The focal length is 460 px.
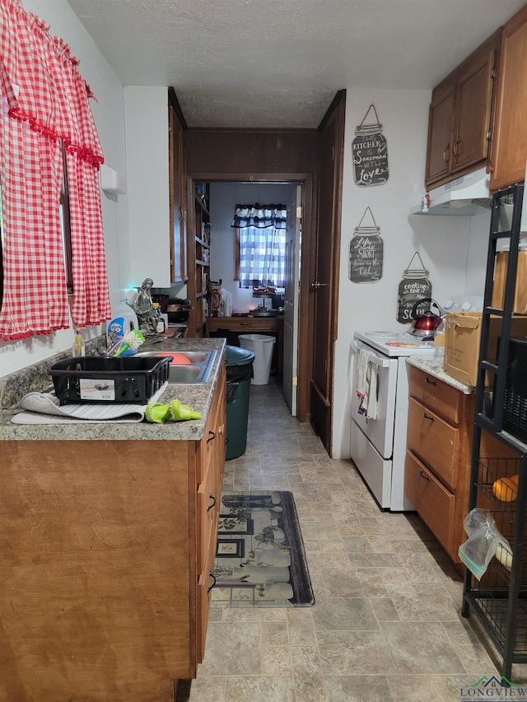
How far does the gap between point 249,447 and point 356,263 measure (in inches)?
60.3

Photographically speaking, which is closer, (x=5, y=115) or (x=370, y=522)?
(x=5, y=115)

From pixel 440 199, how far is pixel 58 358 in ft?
6.66

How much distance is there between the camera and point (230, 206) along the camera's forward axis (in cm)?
586

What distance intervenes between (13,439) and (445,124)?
2.70m

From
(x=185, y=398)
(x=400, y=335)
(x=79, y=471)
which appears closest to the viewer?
(x=79, y=471)

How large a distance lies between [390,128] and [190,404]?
7.80 feet

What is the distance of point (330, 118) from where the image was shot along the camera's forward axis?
3203 mm

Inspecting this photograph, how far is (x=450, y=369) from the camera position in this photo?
198 centimetres

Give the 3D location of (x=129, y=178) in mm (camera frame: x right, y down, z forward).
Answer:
(-806, -1041, 2775)

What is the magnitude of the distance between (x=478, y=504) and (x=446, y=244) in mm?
1730

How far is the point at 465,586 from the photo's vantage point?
1726mm

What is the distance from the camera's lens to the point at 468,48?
2273mm

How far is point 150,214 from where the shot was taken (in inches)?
110

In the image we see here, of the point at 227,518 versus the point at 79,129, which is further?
the point at 227,518

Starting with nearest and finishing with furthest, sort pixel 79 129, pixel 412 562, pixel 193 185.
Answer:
pixel 79 129 → pixel 412 562 → pixel 193 185

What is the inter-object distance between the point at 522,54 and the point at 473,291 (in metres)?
1.32

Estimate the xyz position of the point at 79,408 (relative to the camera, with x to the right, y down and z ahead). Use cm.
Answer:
(-52, 16, 130)

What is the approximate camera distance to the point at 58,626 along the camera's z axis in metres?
1.26

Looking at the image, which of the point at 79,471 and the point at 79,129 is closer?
the point at 79,471

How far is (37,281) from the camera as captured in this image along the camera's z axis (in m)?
1.46

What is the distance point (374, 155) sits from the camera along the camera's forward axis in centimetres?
290

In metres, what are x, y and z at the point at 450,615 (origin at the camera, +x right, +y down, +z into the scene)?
(0.71, 1.01, 1.76)
